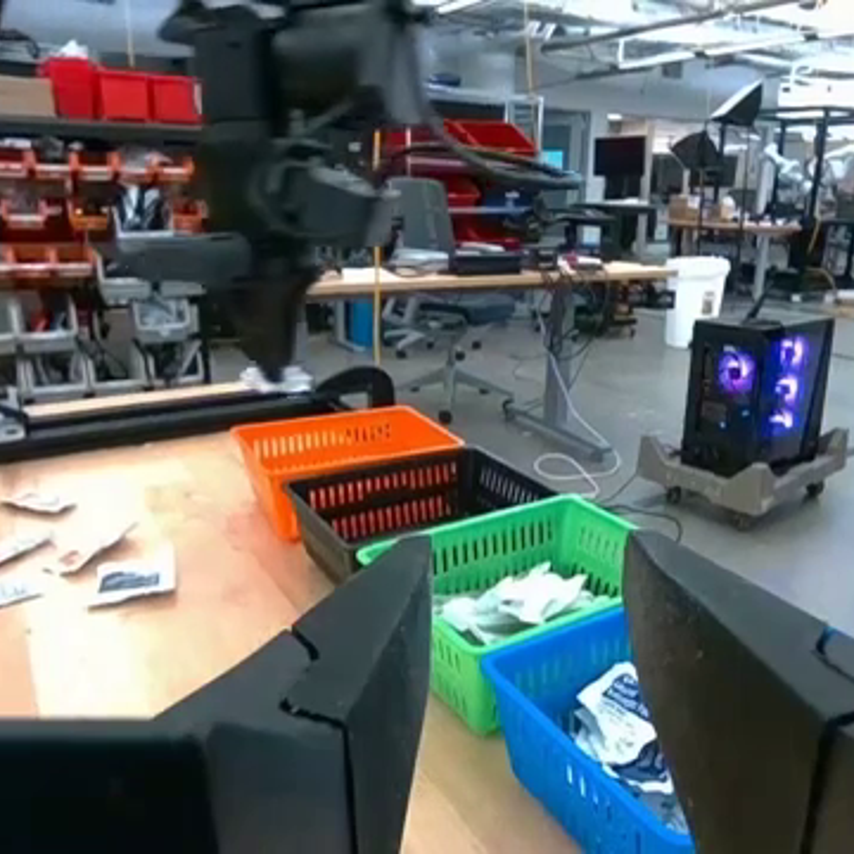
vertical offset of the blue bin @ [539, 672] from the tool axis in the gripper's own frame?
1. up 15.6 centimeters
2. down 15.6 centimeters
2
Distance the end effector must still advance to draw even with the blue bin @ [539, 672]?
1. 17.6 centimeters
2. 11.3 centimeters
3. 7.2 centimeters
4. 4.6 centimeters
1
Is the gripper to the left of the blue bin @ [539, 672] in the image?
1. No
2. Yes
2
